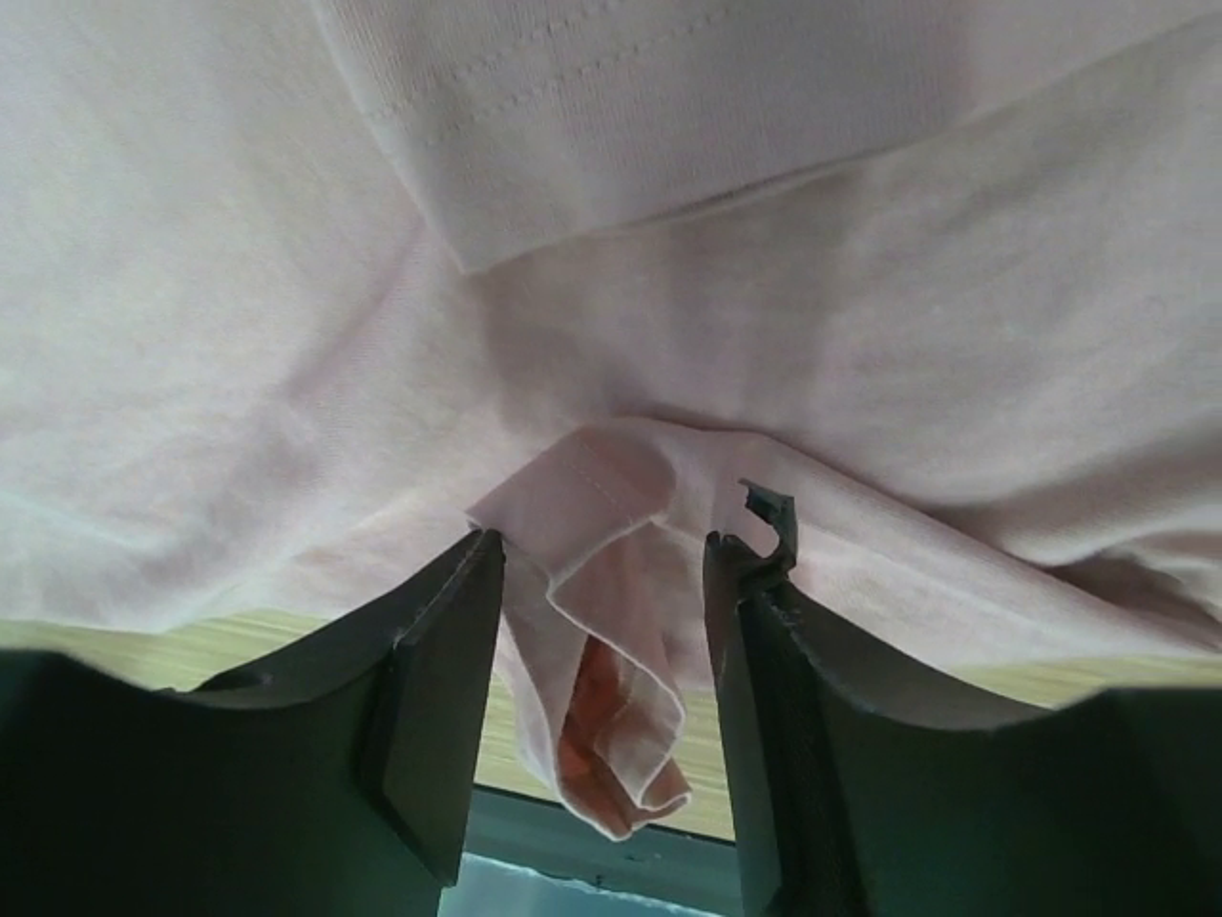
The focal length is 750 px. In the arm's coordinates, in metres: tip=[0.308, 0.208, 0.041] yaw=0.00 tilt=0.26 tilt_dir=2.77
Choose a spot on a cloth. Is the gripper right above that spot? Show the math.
Cloth: at (930, 319)
Going straight down, the gripper lands at: (599, 547)
Gap right in the picture ~ 0.051 m
Gap up in the picture ~ 0.046 m
Picture right, in the arm's axes = (cos(yaw), sin(yaw)) = (cos(0.00), sin(0.00)) = (1.000, 0.000)
Picture up, in the arm's axes = (-sin(yaw), cos(yaw)) = (0.000, 1.000)
Move = gap right * picture right + gap up * picture up = 0.051 * (1.000, 0.000) + 0.046 * (0.000, 1.000) = (0.051, 0.046) m
Target = tip + move = (0.308, 0.208) + (0.051, 0.046) = (0.359, 0.254) m
Length of the move = sqrt(0.051**2 + 0.046**2) = 0.069 m
Lined up (within 0.02 m)? 0.069 >= 0.02, so no
